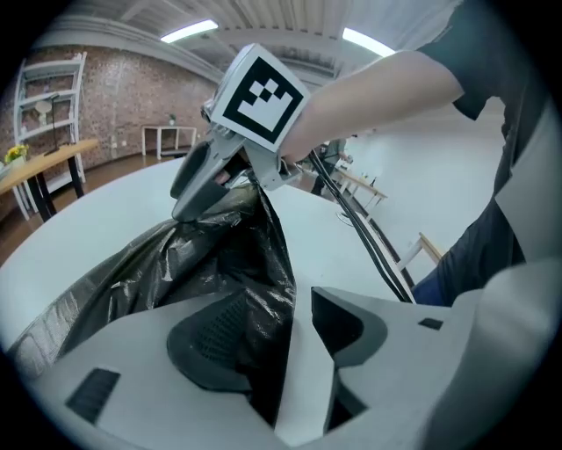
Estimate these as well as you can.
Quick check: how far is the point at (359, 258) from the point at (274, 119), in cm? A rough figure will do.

about 24 centimeters

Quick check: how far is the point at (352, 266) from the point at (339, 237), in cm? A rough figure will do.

about 7 centimeters

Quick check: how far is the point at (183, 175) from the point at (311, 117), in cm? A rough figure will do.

about 18 centimeters

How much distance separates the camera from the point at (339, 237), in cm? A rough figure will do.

about 24 centimeters

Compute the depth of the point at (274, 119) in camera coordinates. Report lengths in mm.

about 98 millimeters

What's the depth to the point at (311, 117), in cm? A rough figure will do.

about 11 centimeters

